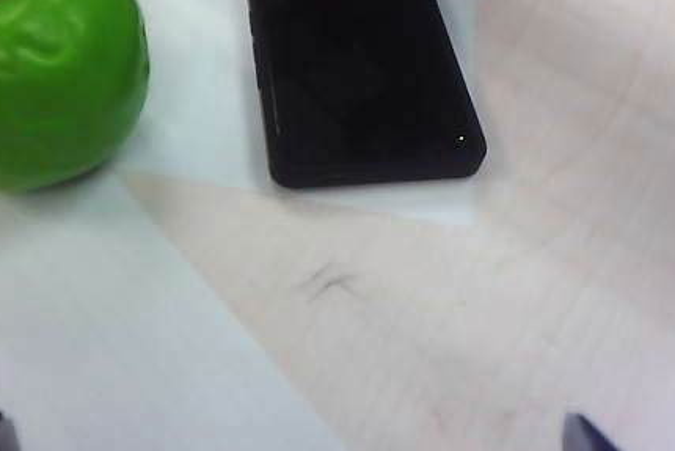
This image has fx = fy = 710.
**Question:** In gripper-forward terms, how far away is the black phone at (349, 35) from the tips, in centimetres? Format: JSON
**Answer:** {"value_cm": 20.5}

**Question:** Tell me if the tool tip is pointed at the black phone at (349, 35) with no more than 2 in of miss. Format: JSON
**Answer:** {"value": true}

